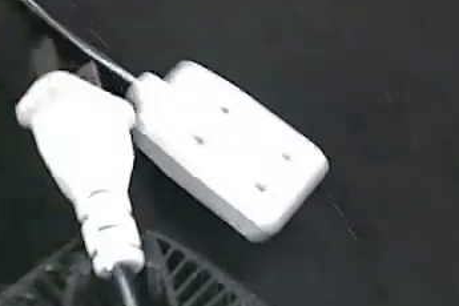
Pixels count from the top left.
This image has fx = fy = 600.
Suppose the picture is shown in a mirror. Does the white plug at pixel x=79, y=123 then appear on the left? no
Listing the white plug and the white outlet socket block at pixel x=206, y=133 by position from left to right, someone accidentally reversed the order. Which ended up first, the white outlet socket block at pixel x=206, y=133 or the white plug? the white outlet socket block
